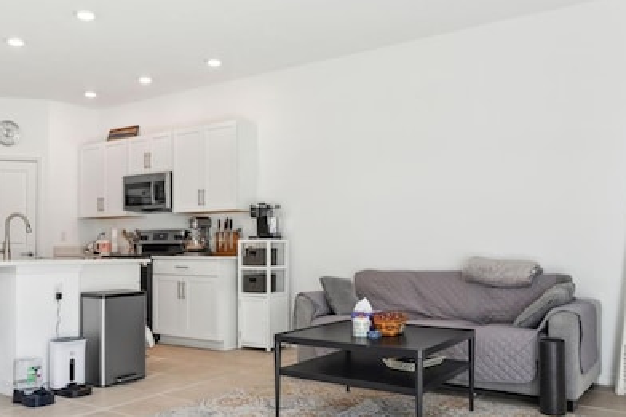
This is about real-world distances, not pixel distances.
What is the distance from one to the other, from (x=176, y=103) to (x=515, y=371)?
481 cm

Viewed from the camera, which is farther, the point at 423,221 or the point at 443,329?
the point at 423,221

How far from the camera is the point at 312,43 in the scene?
17.7ft

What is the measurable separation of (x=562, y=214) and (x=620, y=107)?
2.73 ft

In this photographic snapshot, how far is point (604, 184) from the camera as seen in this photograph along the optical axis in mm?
4473

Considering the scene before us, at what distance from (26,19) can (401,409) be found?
4059 mm

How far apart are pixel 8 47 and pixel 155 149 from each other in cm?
189

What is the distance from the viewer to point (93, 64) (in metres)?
5.85

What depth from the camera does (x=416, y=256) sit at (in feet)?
17.1

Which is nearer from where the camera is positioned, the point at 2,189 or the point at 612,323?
the point at 612,323

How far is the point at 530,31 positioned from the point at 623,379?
266cm

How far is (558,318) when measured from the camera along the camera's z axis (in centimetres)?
367

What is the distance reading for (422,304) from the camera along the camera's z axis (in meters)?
4.75

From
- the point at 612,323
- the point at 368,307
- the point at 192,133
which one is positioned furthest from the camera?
the point at 192,133

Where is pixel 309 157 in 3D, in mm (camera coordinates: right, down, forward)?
(-46, -493, 5939)

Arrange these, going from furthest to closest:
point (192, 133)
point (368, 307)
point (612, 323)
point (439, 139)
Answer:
point (192, 133) → point (439, 139) → point (612, 323) → point (368, 307)

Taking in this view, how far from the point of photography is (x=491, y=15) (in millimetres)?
4852

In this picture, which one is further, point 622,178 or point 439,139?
point 439,139

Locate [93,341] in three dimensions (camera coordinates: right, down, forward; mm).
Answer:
(-1582, 953, 4143)

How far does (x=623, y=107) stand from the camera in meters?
4.45

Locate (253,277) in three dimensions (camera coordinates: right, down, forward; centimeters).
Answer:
(-58, 66, 567)

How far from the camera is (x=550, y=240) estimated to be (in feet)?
15.2

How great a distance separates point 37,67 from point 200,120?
172 cm
